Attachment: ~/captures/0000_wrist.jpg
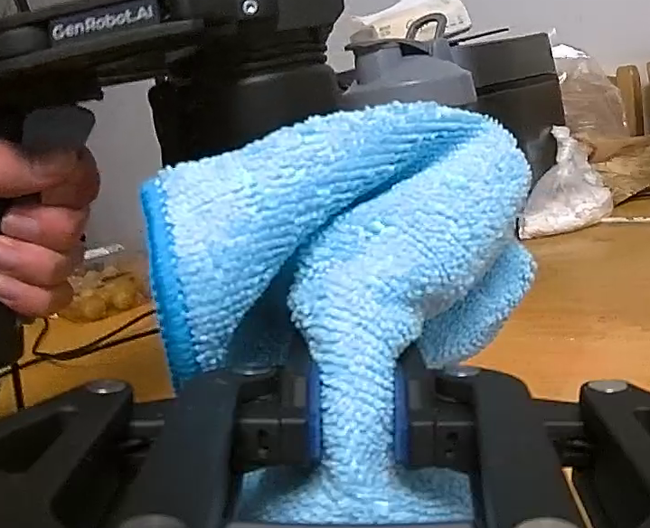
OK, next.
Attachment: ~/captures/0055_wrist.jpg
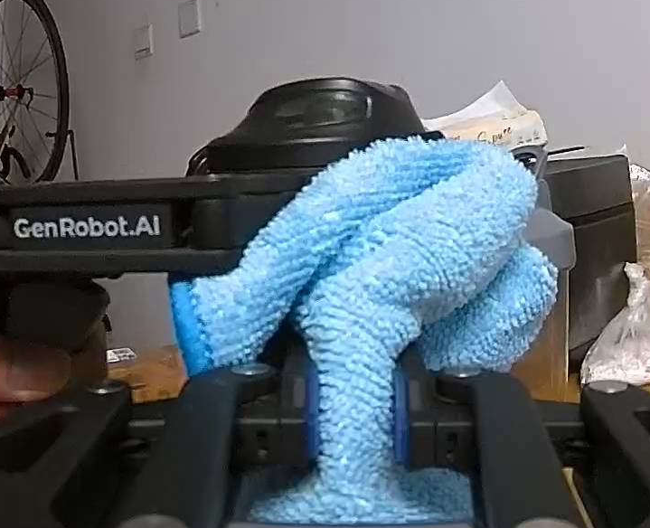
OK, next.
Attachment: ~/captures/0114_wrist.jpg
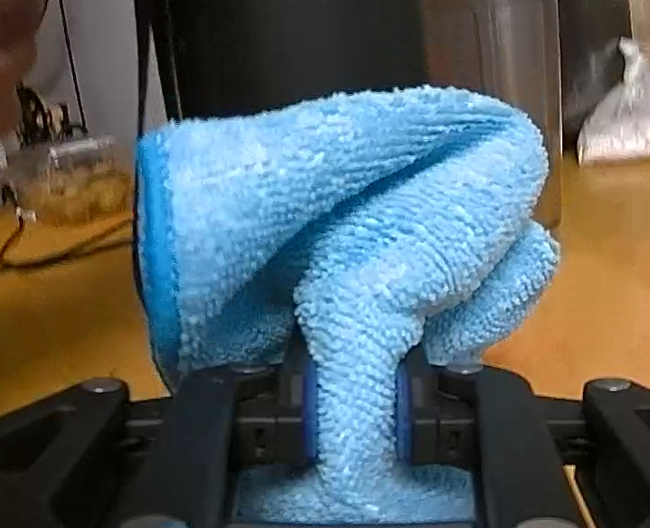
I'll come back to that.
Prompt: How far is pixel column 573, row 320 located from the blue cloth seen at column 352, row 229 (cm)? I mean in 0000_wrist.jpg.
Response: Just about 36.9 cm.

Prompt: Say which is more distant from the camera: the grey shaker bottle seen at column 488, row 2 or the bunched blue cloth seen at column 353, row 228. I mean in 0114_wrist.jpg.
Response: It would be the grey shaker bottle.

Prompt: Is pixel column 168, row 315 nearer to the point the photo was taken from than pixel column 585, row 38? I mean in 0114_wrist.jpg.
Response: Yes.

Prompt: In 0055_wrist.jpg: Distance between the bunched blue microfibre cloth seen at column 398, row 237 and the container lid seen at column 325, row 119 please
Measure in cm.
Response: They're about 7.9 cm apart.

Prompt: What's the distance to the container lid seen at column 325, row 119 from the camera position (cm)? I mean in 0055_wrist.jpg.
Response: Approximately 18.3 cm.

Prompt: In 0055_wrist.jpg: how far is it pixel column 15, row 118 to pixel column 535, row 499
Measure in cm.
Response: Straight line: 244.3 cm.

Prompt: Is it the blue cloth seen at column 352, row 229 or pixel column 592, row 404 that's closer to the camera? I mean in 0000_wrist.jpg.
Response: pixel column 592, row 404

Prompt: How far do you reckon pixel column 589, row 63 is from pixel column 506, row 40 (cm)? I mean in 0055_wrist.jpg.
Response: Best guess: 15.9 cm.

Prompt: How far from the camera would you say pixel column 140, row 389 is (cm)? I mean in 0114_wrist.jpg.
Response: 28.8 cm from the camera.

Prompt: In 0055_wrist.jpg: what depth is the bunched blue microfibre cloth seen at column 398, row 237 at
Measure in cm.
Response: 11.3 cm from the camera.

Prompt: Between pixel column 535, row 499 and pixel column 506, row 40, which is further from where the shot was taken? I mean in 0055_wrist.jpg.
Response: Pixel column 506, row 40, it's more distant.

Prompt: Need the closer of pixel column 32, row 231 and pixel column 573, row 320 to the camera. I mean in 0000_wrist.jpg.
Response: The nearer one is pixel column 32, row 231.

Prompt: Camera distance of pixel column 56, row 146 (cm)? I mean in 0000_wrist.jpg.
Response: Its depth is about 26.0 cm.

